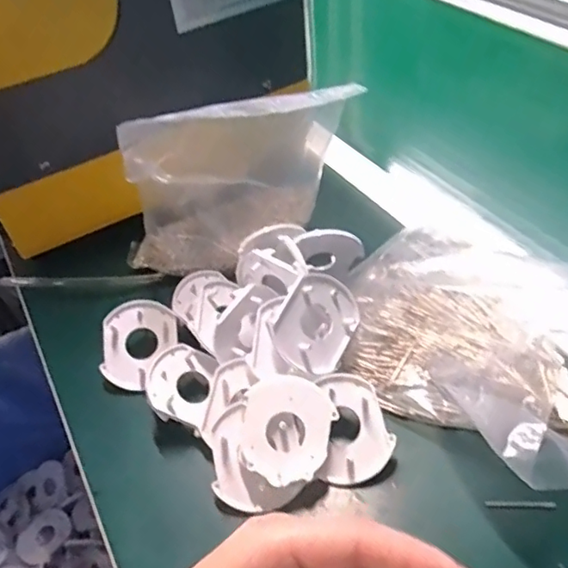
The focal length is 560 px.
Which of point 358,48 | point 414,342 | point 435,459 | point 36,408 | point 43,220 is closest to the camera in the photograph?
point 435,459

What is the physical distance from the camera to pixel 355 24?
1.502 m

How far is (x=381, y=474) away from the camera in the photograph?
1.212ft

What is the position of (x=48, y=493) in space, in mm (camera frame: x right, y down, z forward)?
(-343, 305, 818)

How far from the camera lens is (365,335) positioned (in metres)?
0.436

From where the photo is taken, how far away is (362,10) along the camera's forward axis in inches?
57.71

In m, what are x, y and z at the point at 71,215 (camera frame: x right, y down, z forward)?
(-0.201, -0.064, 0.529)

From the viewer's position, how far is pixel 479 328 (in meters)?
0.448

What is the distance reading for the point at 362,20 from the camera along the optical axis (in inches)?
58.75

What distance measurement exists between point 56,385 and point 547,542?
37.3cm

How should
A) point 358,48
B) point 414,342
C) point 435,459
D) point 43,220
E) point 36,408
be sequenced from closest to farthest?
point 435,459 → point 414,342 → point 43,220 → point 36,408 → point 358,48

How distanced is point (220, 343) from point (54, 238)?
23.4cm

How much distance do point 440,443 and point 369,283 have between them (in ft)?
0.487

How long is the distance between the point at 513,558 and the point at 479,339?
160 millimetres

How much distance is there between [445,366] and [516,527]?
11.7 centimetres

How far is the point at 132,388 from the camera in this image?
0.436 m

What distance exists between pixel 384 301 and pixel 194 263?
17.4cm

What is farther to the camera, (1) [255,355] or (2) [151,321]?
(2) [151,321]

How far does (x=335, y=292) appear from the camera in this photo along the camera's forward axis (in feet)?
1.348

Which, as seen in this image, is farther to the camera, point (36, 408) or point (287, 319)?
point (36, 408)

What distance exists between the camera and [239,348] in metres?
0.423

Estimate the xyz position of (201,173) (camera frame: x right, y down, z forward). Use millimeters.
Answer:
(-65, -88, 446)

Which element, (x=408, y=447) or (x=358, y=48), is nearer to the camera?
(x=408, y=447)
